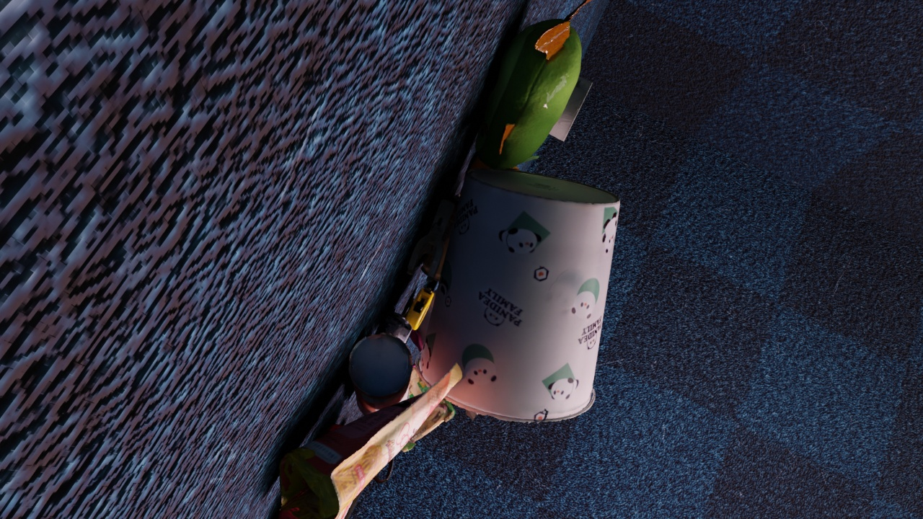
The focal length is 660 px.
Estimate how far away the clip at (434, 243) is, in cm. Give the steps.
Edges: (443, 199), (413, 273)
Real size parallel to the image plane ≈ 9.7 cm
Apparent size = sqrt((443 - 413)^2 + (273 - 199)^2) = 80 px
Depth = focal length * real size / apparent size = 660 * 9.7 / 80 = 80.0 cm
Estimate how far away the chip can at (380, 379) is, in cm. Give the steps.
Edges: (376, 334), (376, 410)
Real size parallel to the image plane ≈ 9.2 cm
Apparent size = 410 - 334 = 76 px
Depth = focal length * real size / apparent size = 660 * 9.2 / 76 = 79.9 cm
